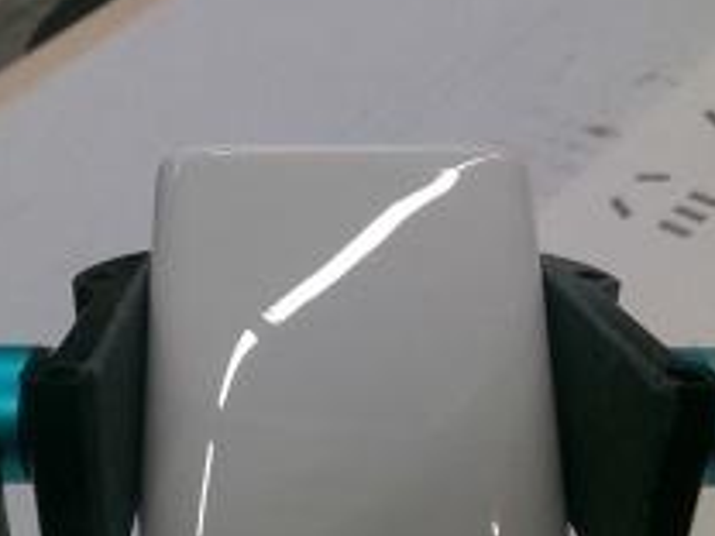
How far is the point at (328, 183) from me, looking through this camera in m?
0.085 m
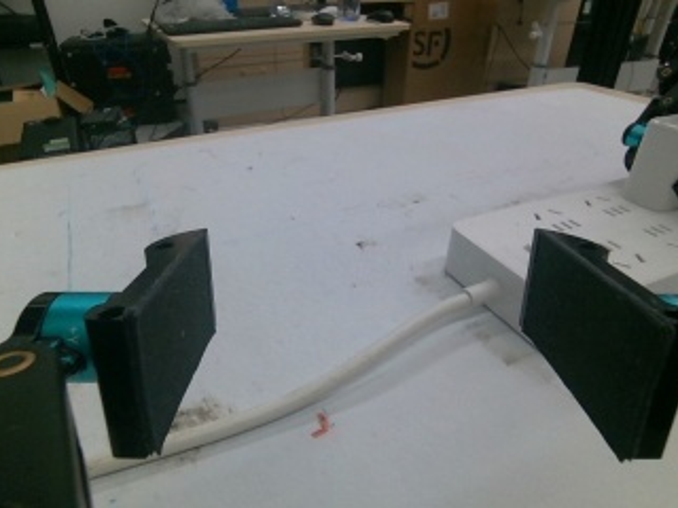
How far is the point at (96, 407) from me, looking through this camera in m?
0.188 m
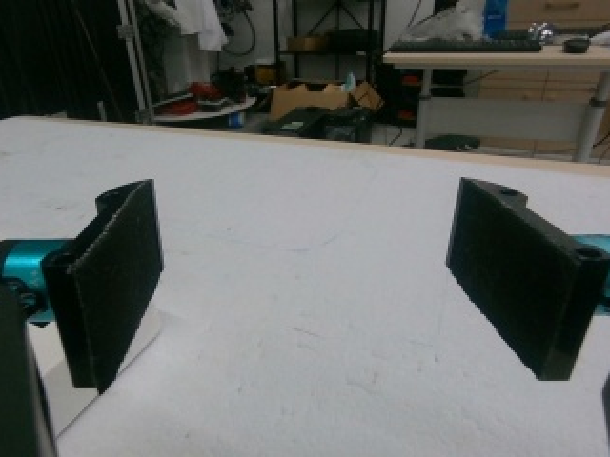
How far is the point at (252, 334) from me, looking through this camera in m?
0.203 m
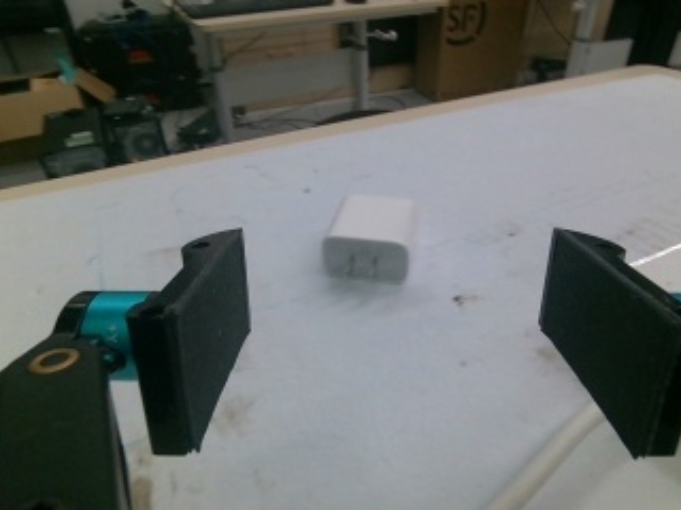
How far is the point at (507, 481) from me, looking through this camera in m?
0.163 m
